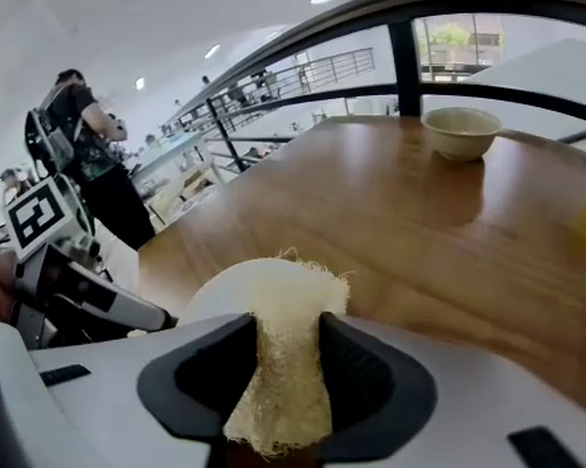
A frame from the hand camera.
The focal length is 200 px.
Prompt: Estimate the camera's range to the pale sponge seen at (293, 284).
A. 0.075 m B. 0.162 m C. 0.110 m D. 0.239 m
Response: C. 0.110 m

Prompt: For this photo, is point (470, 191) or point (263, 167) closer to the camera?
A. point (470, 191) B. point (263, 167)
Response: A. point (470, 191)

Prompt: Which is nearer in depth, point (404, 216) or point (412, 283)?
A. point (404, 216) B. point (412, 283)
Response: B. point (412, 283)

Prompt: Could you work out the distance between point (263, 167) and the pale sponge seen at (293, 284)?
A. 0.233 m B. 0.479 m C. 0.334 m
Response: C. 0.334 m

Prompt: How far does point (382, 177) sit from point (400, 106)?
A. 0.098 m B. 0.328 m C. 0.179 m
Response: B. 0.328 m

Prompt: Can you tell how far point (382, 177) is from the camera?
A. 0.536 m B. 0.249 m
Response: B. 0.249 m

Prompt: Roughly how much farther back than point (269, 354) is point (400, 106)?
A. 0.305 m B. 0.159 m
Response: A. 0.305 m

